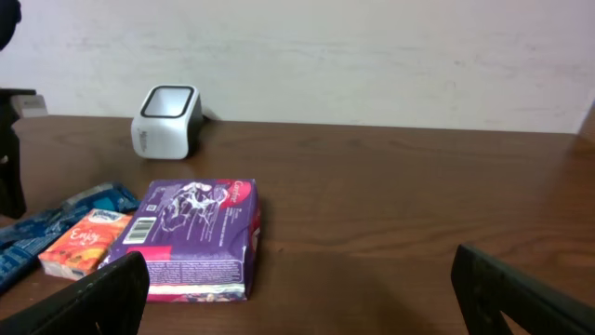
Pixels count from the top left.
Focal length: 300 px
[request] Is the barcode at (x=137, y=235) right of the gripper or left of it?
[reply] For the barcode at (x=137, y=235), it's left.
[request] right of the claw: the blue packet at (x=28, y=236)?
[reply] no
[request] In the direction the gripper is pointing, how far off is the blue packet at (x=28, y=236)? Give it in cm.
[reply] It's 16.5 cm.
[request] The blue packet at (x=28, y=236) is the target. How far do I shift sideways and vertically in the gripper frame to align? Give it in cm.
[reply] Move the gripper 26.4 cm left and 11.4 cm down.
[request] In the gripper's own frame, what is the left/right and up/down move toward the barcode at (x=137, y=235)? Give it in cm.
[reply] In the tool frame, pointing the fingers straight at the barcode at (x=137, y=235) calls for a shift of 13.7 cm left and 9.1 cm down.
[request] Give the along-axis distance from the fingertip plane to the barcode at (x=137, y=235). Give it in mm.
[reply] Around 137 mm forward.
